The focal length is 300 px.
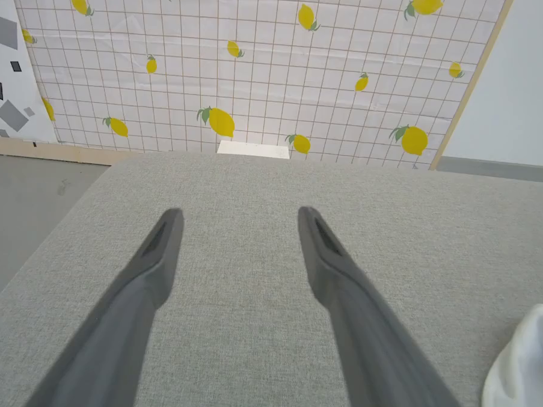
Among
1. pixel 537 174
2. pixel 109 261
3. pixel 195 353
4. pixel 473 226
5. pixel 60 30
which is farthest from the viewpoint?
pixel 537 174

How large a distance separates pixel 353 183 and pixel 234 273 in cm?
20.2

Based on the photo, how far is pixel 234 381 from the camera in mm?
182

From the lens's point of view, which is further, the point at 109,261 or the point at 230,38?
the point at 230,38

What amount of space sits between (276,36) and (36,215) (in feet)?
2.551

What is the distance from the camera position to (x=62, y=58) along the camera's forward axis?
0.708 meters

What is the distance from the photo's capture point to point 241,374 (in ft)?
0.609

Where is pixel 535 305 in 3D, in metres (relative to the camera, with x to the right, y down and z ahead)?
(0.204, 0.079, 0.252)

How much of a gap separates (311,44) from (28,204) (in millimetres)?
870

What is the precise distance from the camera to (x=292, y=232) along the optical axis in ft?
0.940

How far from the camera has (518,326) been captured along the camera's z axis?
23.4 cm

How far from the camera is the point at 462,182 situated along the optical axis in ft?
1.365

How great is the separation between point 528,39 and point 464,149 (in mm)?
348

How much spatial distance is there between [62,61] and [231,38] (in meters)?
0.469

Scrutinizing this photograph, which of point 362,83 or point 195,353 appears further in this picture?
point 362,83

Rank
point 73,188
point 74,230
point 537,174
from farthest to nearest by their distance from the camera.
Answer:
point 537,174 > point 73,188 > point 74,230

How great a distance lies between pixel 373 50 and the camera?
745mm

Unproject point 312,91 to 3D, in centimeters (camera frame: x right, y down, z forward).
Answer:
(10.7, -29.7, 79.9)

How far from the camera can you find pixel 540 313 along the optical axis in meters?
0.243

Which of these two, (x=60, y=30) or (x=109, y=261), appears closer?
(x=109, y=261)

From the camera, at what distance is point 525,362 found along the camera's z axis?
21.0cm

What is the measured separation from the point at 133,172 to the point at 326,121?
62.0 centimetres

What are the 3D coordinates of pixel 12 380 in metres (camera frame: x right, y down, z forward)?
(-0.162, 0.113, 0.161)
